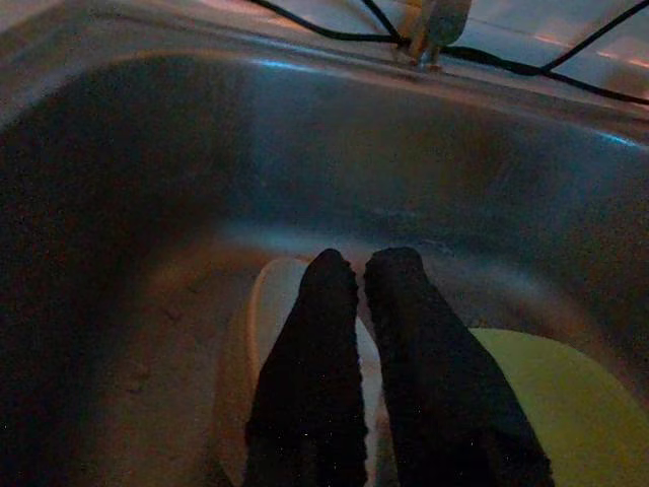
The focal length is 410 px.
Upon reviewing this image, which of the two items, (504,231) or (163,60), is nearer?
(163,60)

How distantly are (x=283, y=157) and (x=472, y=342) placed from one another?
27.8cm

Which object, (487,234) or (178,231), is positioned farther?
(487,234)

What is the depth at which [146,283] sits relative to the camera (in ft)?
0.936

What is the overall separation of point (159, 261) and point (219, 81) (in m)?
0.134

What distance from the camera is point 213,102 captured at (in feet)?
0.913

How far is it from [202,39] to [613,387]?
0.432 m

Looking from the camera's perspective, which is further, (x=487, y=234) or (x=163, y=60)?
(x=487, y=234)

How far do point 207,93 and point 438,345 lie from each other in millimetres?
260

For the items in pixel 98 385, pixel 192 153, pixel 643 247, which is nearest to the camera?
pixel 98 385

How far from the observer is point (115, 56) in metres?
0.229

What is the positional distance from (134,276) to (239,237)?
0.096m

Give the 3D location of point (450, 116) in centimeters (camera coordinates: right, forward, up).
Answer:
(10.2, 33.1, 10.9)

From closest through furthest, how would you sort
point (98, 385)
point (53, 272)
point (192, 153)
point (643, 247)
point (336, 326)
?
1. point (336, 326)
2. point (53, 272)
3. point (98, 385)
4. point (192, 153)
5. point (643, 247)

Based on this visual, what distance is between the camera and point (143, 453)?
226 millimetres

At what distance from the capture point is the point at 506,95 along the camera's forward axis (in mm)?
347

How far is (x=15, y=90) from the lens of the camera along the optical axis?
0.177 m

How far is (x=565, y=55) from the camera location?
0.407m

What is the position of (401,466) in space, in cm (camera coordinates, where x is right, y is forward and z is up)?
(1.2, 6.5, -3.5)

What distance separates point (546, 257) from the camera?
1.331ft

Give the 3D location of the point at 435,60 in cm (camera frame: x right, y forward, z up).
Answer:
(9.3, 34.5, 16.2)

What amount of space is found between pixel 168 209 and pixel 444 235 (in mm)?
255

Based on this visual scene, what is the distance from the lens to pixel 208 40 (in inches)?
10.99
